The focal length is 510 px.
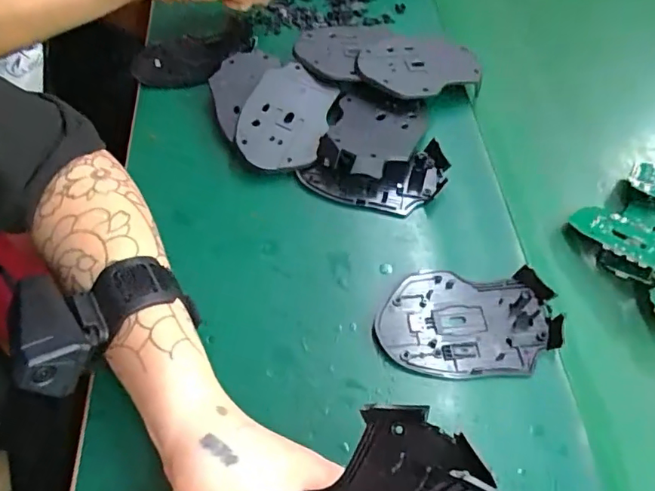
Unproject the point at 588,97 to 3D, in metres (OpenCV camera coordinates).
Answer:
(0.536, -0.303, 1.065)

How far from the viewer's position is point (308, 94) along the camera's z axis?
0.434m

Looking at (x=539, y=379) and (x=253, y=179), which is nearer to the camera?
(x=539, y=379)

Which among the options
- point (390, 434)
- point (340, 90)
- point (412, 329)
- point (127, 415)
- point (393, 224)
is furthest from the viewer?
point (340, 90)

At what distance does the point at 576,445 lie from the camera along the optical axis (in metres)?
0.300

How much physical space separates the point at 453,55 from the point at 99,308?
35.5 centimetres

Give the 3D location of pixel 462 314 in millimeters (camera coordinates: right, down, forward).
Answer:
(90, 46, 346)

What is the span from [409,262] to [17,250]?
852 mm

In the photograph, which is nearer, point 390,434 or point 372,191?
point 390,434

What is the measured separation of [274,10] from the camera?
522 millimetres

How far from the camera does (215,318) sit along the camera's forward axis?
33.7 centimetres

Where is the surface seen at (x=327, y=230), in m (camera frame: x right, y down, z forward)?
(0.000, -0.011, 0.383)

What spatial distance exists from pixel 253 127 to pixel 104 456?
25.8 cm

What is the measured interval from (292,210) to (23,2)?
287 millimetres

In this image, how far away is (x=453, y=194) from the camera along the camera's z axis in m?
0.398

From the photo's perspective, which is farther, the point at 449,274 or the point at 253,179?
the point at 253,179

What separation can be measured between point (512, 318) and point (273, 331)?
15.9cm

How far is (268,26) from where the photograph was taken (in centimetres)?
52.1

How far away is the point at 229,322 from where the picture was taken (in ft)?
1.108

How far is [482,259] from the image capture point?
365 mm

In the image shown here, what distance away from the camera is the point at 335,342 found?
0.335 meters

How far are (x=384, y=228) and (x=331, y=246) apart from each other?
43 millimetres

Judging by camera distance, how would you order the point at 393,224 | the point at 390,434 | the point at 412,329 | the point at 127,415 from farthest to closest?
the point at 393,224, the point at 412,329, the point at 127,415, the point at 390,434
